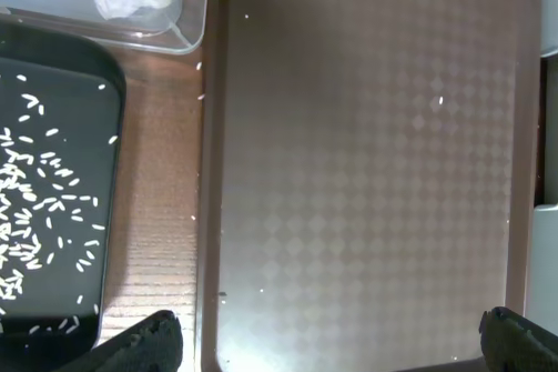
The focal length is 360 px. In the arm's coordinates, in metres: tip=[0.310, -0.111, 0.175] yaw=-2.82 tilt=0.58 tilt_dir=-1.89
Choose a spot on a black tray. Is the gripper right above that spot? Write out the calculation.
Black tray: at (53, 67)
Going straight down, the gripper lands at: (237, 245)
Offset right in the picture ≈ -0.114 m
Offset up in the picture ≈ 0.115 m
Picture right, in the arm's axes = (cos(yaw), sin(yaw)) = (cos(-2.82), sin(-2.82)) = (-0.949, -0.316)
Picture up, in the arm's axes = (-sin(yaw), cos(yaw)) = (0.316, -0.949)
Move = offset right · picture right + offset up · picture up = -0.114 · (-0.949, -0.316) + 0.115 · (0.316, -0.949) = (0.145, -0.073) m
Goal = tip + move = (0.310, -0.111) + (0.145, -0.073) = (0.455, -0.184) m
Distance to move = √(0.145² + (-0.073)²) = 0.162 m
Lined up (within 0.02 m)? 0.162 ≥ 0.02, so no
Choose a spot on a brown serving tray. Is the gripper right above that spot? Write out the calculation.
Brown serving tray: at (372, 99)
Going straight down, the gripper lands at: (237, 245)
Offset right in the picture ≈ 0.107 m
Offset up in the picture ≈ 0.117 m
Picture right, in the arm's axes = (cos(yaw), sin(yaw)) = (cos(-2.82), sin(-2.82)) = (-0.949, -0.316)
Picture up, in the arm's axes = (-sin(yaw), cos(yaw)) = (0.316, -0.949)
Move = offset right · picture right + offset up · picture up = 0.107 · (-0.949, -0.316) + 0.117 · (0.316, -0.949) = (-0.065, -0.145) m
Goal = tip + move = (0.310, -0.111) + (-0.065, -0.145) = (0.245, -0.256) m
Distance to move = √((-0.065)² + (-0.145)²) = 0.159 m
Lined up (within 0.02 m)? 0.159 ≥ 0.02, so no
